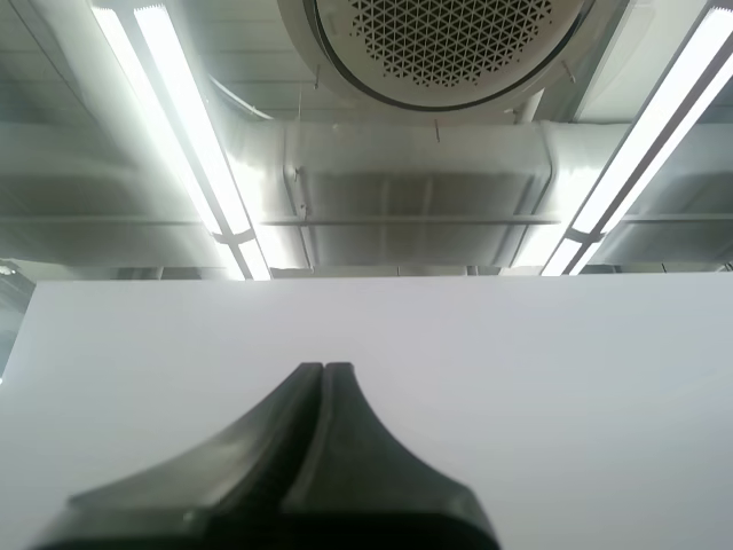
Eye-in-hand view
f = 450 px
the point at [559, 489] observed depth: 0.51 m
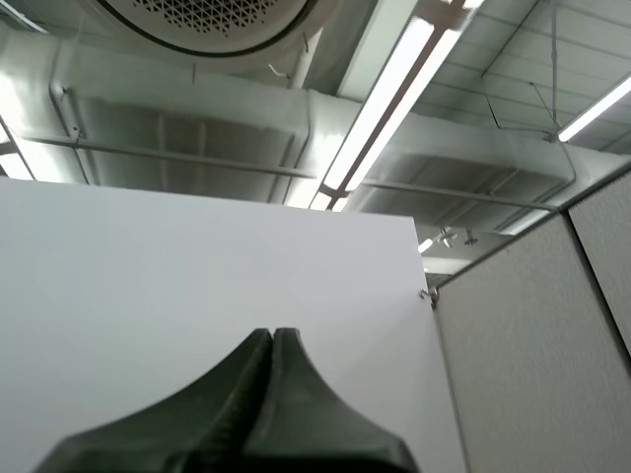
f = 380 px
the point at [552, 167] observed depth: 2.86 m
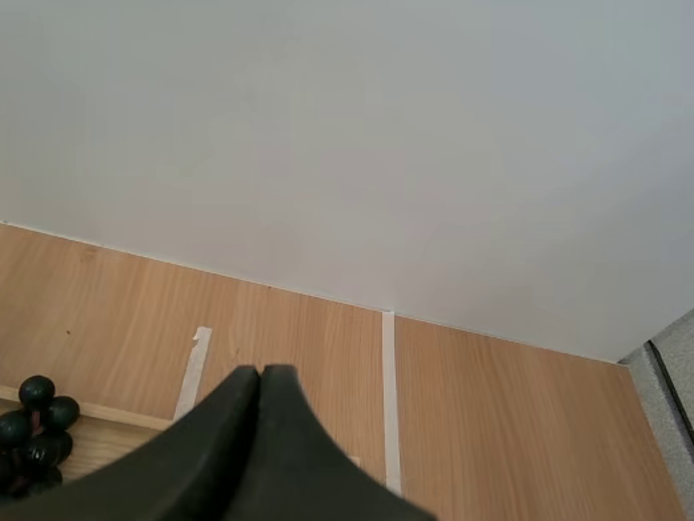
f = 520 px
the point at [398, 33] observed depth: 0.29 m
